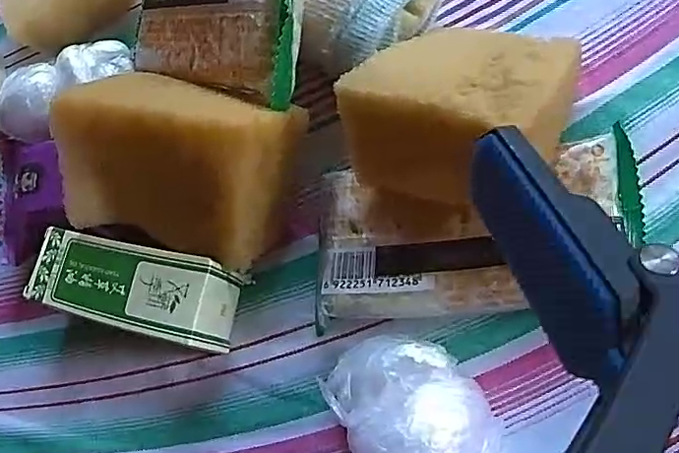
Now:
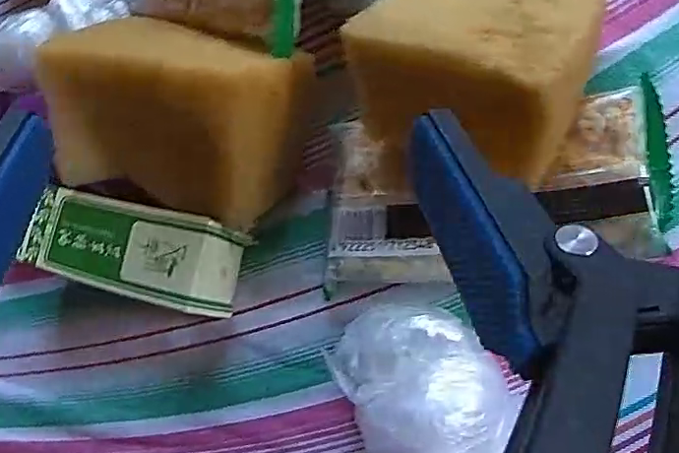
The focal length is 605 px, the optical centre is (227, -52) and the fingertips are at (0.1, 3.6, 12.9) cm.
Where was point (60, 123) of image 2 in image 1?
[69, 170]
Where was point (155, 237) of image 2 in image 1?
[159, 276]
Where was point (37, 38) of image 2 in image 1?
[46, 90]
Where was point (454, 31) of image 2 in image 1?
[439, 85]
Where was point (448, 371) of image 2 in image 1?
[434, 394]
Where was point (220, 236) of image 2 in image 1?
[220, 276]
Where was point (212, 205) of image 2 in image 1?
[212, 247]
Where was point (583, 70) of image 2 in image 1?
[559, 120]
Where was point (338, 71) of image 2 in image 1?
[330, 124]
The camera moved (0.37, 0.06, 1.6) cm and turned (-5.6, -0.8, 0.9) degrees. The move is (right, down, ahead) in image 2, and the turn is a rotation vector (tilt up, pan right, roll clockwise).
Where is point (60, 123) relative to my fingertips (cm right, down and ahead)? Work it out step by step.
Same point in image 1: (69, 170)
Lens distortion: too large to triangulate
Depth by eye ≈ 18.9 cm
Right of the camera ≈ -5.5 cm
Down from the camera ≈ 5.8 cm
From the fingertips = (right, down, depth) - fingertips = (-5.5, 5.8, 18.9) - (0.1, 3.6, 12.9) = (-5.6, 2.2, 6.0) cm
Would closing now pinch that exact spot? no
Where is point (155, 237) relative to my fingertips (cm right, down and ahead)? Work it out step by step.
Same point in image 1: (159, 276)
Lens distortion: too large to triangulate
Depth by eye ≈ 17.2 cm
Right of the camera ≈ -2.2 cm
Down from the camera ≈ 9.0 cm
From the fingertips = (right, down, depth) - fingertips = (-2.2, 9.0, 17.2) - (0.1, 3.6, 12.9) = (-2.3, 5.4, 4.3) cm
Would closing now pinch that exact spot? no
